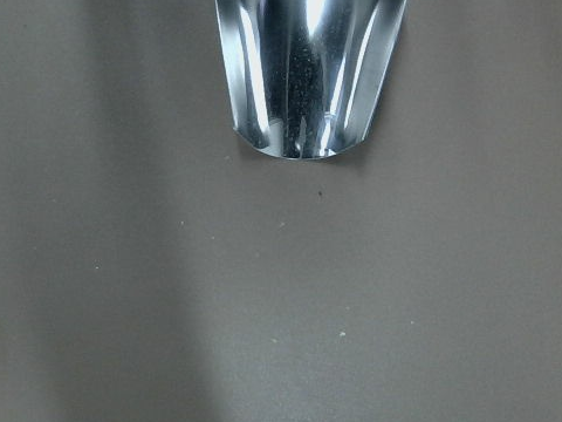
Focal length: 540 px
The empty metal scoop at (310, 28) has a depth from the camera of 27 cm.
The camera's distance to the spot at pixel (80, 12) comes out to 29 cm.
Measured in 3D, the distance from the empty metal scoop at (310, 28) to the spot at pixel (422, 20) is 7 cm.
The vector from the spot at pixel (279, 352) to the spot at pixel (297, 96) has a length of 14 cm.
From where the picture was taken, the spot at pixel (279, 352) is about 31 cm away.
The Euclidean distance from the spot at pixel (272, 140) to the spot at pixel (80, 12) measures 13 cm.
